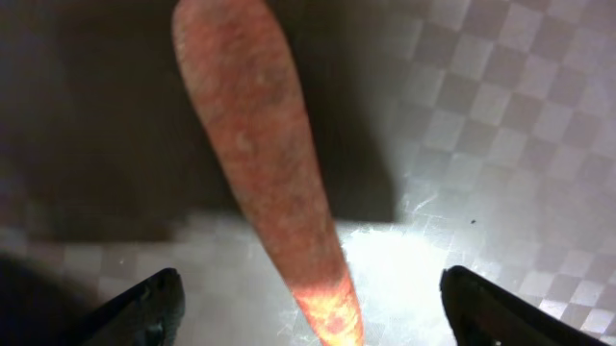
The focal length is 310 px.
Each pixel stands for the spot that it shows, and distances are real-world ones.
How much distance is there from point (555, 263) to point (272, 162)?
126 millimetres

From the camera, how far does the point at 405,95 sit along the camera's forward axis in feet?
0.34

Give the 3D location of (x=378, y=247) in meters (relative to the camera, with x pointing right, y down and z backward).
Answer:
(0.026, 0.028, -0.119)

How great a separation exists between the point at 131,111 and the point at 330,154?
6.6 centimetres

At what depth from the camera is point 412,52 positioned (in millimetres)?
100

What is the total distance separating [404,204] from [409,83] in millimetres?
43

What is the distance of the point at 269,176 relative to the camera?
0.268ft

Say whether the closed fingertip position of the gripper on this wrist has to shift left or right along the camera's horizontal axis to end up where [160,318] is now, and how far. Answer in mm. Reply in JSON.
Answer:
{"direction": "left", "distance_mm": 41}

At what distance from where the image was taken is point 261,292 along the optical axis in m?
0.12

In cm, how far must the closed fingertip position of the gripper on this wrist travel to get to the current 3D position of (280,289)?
3.0

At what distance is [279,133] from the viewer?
0.08 meters

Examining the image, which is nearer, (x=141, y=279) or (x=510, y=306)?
(x=510, y=306)

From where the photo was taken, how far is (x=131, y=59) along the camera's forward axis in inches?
3.75

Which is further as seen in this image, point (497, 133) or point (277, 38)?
point (497, 133)

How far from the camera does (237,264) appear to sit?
11.7 cm

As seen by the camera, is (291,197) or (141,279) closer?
(291,197)

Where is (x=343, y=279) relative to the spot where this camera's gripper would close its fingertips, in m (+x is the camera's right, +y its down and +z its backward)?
(0.012, 0.001, -0.006)

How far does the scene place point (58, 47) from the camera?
93 mm

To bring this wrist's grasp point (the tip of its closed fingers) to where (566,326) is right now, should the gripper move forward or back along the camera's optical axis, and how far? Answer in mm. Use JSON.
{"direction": "back", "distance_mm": 34}

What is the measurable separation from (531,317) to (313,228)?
0.05 meters

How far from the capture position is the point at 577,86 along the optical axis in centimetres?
10.7

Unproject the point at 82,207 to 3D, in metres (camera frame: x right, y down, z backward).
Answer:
(-0.079, 0.012, -0.107)

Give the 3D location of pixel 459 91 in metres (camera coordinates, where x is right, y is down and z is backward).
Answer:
(0.050, -0.028, -0.105)

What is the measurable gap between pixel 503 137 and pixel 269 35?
0.292ft

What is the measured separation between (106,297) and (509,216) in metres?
0.16
